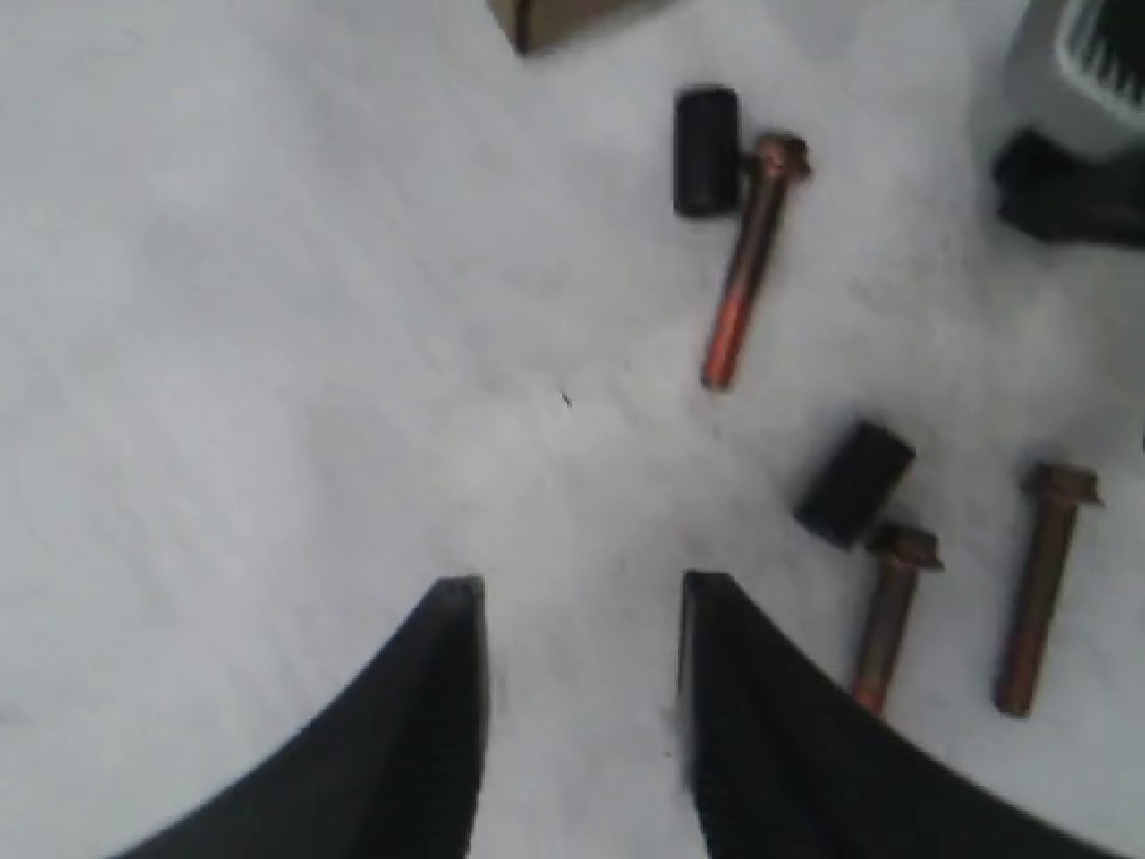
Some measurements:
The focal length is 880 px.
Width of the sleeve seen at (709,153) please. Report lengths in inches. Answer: 0.8 in.
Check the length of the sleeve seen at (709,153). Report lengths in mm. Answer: 39 mm.
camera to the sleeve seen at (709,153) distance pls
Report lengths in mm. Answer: 270 mm.
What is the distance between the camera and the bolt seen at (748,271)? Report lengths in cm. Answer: 26.9 cm.
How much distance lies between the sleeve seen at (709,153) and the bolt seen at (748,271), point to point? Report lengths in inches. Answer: 1.5 in.
